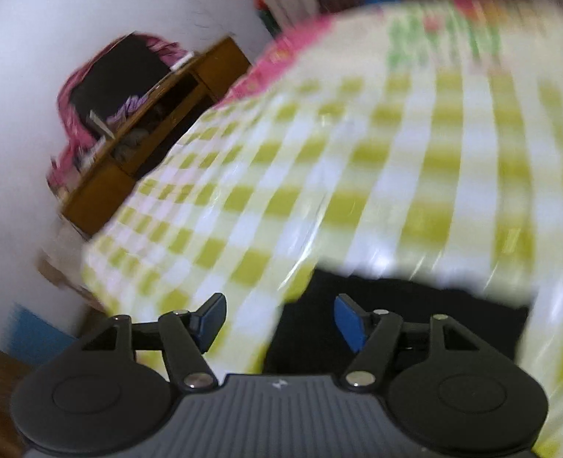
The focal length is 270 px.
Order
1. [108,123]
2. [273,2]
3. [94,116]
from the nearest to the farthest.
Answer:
1. [94,116]
2. [108,123]
3. [273,2]

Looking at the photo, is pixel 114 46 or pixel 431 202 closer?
pixel 431 202

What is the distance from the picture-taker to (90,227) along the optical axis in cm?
111.8

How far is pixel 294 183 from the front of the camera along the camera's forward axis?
44.5cm

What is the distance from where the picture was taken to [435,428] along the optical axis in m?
0.040

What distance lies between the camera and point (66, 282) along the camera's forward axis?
1354mm

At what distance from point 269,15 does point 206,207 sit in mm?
2280

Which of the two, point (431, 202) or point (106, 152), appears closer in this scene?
point (431, 202)

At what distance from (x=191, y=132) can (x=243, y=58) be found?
858mm

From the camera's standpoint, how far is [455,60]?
432 mm

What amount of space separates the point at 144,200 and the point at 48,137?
1.125 meters

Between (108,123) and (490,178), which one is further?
(108,123)

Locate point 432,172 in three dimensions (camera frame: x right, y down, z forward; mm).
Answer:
(204, -76, 329)

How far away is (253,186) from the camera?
1.666 feet

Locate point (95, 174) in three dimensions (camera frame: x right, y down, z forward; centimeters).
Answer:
(-87.7, -26.3, 108.0)

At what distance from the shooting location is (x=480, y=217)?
0.850 ft

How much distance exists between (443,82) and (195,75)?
4.251 ft

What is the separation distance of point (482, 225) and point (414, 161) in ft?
0.466

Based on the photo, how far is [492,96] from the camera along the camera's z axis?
1.088 ft

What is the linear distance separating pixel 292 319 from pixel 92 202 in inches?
48.77

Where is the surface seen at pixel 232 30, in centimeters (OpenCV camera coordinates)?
(-38.9, -163.2, 182.8)

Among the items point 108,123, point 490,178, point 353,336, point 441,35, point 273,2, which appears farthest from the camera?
point 273,2

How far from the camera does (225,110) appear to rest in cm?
86.4
